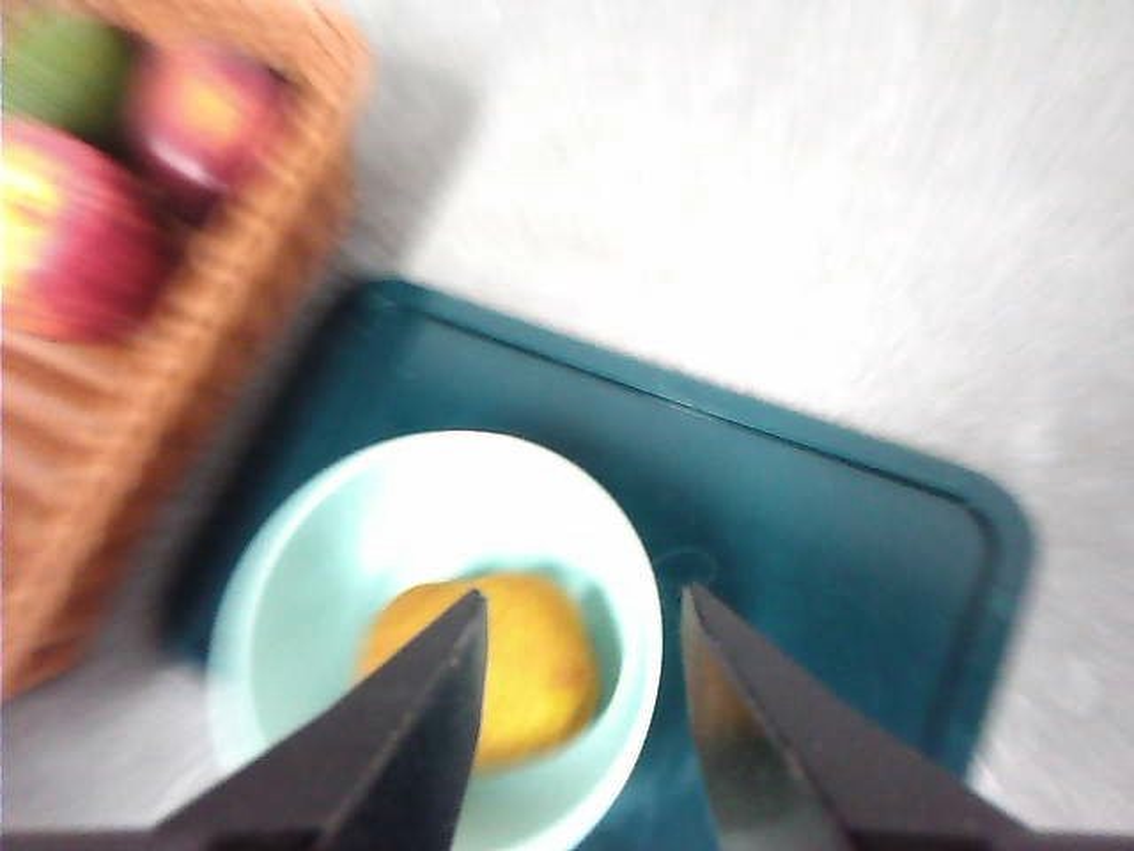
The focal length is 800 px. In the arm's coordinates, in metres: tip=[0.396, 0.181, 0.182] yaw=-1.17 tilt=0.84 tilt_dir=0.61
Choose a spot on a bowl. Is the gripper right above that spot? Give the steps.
Bowl: at (431, 506)
Spot straight below the gripper: (664, 694)
Error right in the picture ≈ -0.076 m
Error up in the picture ≈ 0.062 m
Picture right, in the arm's axes = (cos(yaw), sin(yaw)) = (cos(-1.17), sin(-1.17)) = (0.390, -0.921)
Picture up, in the arm's axes = (-sin(yaw), cos(yaw)) = (0.921, 0.390)
Move = error right × picture right + error up × picture up = -0.076 × (0.390, -0.921) + 0.062 × (0.921, 0.390) = (0.027, 0.094) m
Goal = tip + move = (0.396, 0.181) + (0.027, 0.094) = (0.423, 0.275) m
Length of the move = √(0.027² + 0.094²) = 0.098 m
Lined up (within 0.02 m)? 0.098 ≥ 0.02, so no
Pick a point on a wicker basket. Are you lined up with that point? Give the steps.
Wicker basket: at (195, 346)
Spot straight below the gripper: (664, 694)
Error right in the picture ≈ -0.144 m
Error up in the picture ≈ 0.108 m
Picture right, in the arm's axes = (cos(yaw), sin(yaw)) = (cos(-1.17), sin(-1.17)) = (0.390, -0.921)
Picture up, in the arm's axes = (-sin(yaw), cos(yaw)) = (0.921, 0.390)
Move = error right × picture right + error up × picture up = -0.144 × (0.390, -0.921) + 0.108 × (0.921, 0.390) = (0.043, 0.175) m
Goal = tip + move = (0.396, 0.181) + (0.043, 0.175) = (0.439, 0.356) m
Length of the move = √(0.043² + 0.175²) = 0.180 m
Lined up (within 0.02 m)? 0.180 ≥ 0.02, so no
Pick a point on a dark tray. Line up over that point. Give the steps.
Dark tray: at (872, 554)
Spot straight below the gripper: (664, 694)
Error right in the picture ≈ 0.063 m
Error up in the picture ≈ 0.047 m
Picture right, in the arm's axes = (cos(yaw), sin(yaw)) = (cos(-1.17), sin(-1.17)) = (0.390, -0.921)
Picture up, in the arm's axes = (-sin(yaw), cos(yaw)) = (0.921, 0.390)
Move = error right × picture right + error up × picture up = 0.063 × (0.390, -0.921) + 0.047 × (0.921, 0.390) = (0.068, -0.040) m
Goal = tip + move = (0.396, 0.181) + (0.068, -0.040) = (0.464, 0.141) m
Length of the move = √(0.068² + (-0.040)²) = 0.079 m
Lined up already (within 0.02 m)? 0.079 ≥ 0.02, so no
